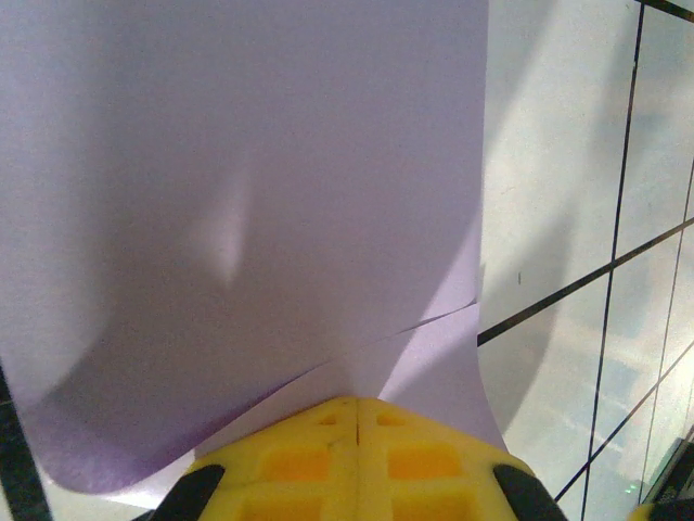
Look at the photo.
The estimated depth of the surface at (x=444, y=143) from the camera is 9.8 cm.
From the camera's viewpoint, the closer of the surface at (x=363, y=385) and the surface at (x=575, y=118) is the surface at (x=363, y=385).
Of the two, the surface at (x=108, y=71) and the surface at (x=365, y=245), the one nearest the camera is the surface at (x=108, y=71).
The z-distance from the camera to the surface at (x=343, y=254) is 8.5 cm.
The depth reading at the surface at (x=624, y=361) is 21.5 cm.
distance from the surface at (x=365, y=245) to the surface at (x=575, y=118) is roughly 9.4 cm
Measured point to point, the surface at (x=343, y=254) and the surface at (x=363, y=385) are 3.1 cm apart.
